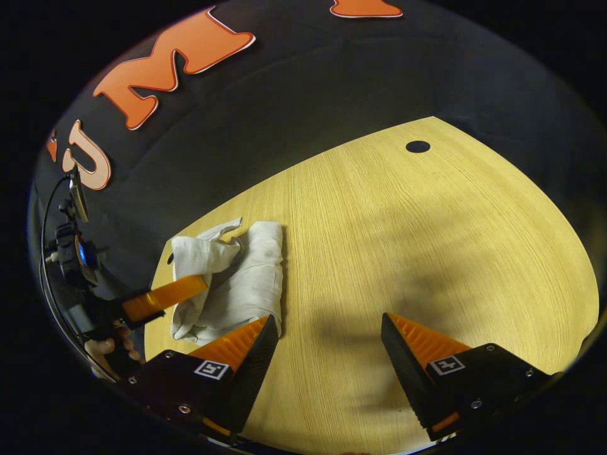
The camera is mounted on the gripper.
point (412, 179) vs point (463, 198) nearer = Point (463, 198)
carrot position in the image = No carrot in view
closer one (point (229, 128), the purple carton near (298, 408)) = Can't see any purple carton
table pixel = (455, 240)
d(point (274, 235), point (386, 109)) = 424 millimetres
